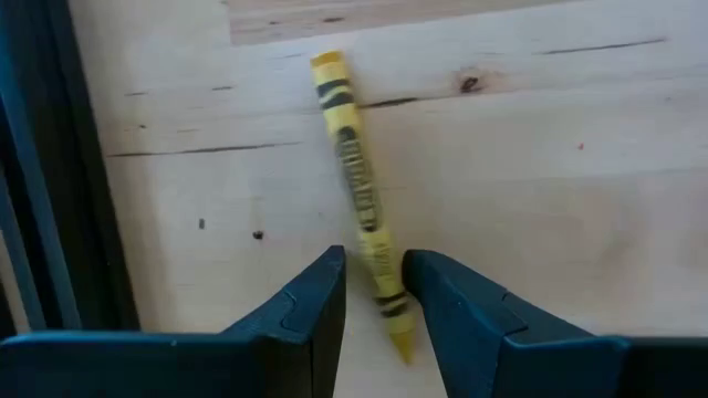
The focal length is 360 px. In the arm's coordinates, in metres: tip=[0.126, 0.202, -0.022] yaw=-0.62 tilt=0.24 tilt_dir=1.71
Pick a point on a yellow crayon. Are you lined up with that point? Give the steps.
Yellow crayon: pixel (360, 199)
Where the gripper would land: (389, 264)
Gap right in the picture ~ -0.006 m
Gap up in the picture ~ 0.023 m
Picture right, in the arm's axes = (cos(yaw), sin(yaw)) = (cos(-0.62), sin(-0.62)) = (0.814, -0.581)
Picture up, in the arm's axes = (-sin(yaw), cos(yaw)) = (0.581, 0.814)
Move = gap right * picture right + gap up * picture up = -0.006 * (0.814, -0.581) + 0.023 * (0.581, 0.814) = (0.008, 0.022) m
Goal = tip + move = (0.126, 0.202) + (0.008, 0.022) = (0.134, 0.224) m
Distance to move = sqrt(0.008**2 + 0.022**2) = 0.023 m
Lined up (within 0.02 m)? 0.023 >= 0.02, so no
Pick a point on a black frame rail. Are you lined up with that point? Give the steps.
Black frame rail: pixel (44, 166)
Where the gripper would land: (389, 264)
Gap right in the picture ~ -0.093 m
Gap up in the picture ~ 0.031 m
Picture right, in the arm's axes = (cos(yaw), sin(yaw)) = (cos(-0.62), sin(-0.62)) = (0.814, -0.581)
Picture up, in the arm's axes = (-sin(yaw), cos(yaw)) = (0.581, 0.814)
Move = gap right * picture right + gap up * picture up = -0.093 * (0.814, -0.581) + 0.031 * (0.581, 0.814) = (-0.058, 0.079) m
Goal = tip + move = (0.126, 0.202) + (-0.058, 0.079) = (0.068, 0.281) m
Distance to move = sqrt((-0.058)**2 + 0.079**2) = 0.098 m
Lined up (within 0.02 m)? 0.098 >= 0.02, so no
